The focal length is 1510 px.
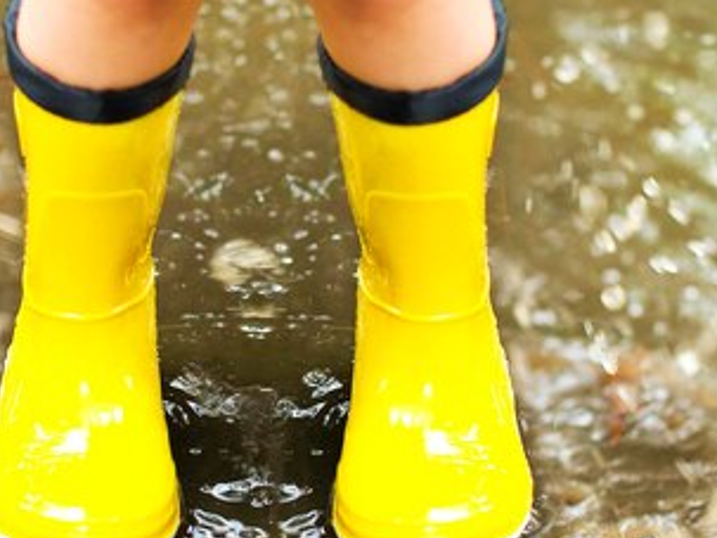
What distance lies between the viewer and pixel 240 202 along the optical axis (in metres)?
1.68

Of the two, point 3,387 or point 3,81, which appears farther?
point 3,81

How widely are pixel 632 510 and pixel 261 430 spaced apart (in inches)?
12.9

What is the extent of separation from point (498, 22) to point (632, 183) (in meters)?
0.58

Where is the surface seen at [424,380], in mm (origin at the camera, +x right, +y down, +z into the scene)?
(54, 92, 1251)

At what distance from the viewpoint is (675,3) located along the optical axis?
2129 mm

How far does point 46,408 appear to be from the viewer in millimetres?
1230

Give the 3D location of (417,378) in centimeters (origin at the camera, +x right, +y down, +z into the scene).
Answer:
(5, 9, 125)

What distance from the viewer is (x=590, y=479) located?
1333 millimetres

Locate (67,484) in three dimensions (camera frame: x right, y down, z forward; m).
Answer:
(-0.23, 0.17, 1.19)

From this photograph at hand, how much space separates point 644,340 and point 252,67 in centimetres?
68

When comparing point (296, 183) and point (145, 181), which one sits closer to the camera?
point (145, 181)

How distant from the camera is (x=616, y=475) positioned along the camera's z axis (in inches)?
52.6

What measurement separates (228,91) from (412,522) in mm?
838

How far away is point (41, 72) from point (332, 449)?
0.43 m

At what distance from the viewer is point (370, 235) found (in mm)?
1252

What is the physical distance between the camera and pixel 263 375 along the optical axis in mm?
1417

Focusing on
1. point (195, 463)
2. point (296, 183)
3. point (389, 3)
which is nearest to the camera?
point (389, 3)

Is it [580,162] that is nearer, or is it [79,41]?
[79,41]

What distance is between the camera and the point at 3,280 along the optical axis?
153 centimetres

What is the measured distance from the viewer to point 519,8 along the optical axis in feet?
6.90

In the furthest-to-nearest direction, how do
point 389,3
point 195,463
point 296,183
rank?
point 296,183 → point 195,463 → point 389,3

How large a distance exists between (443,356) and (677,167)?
632 mm
